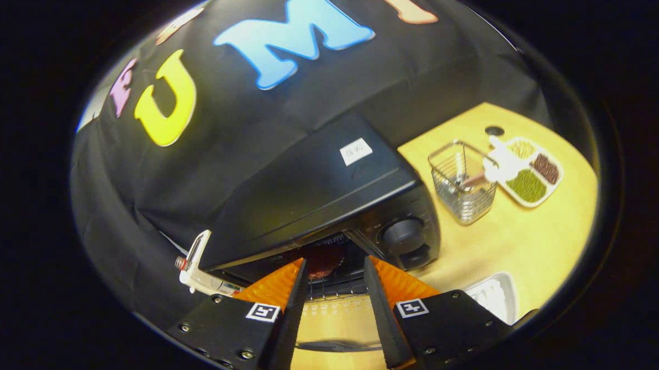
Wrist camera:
The camera sees the surface at (231, 106) at a depth of 0.319 m.
The straight-line distance between the surface at (336, 229) and the surface at (394, 226) is 0.043 m.
Along the camera's viewing axis, the surface at (322, 188) is 0.157 m out.
Along the camera's viewing axis, the surface at (336, 229) is 0.120 m out.
In this image, the depth of the surface at (394, 226) is roughly 0.122 m.
Seen from the camera, the surface at (236, 261) lies at a depth of 0.154 m.
Checking the surface at (394, 197) against the surface at (451, 168), the one with less depth is the surface at (394, 197).
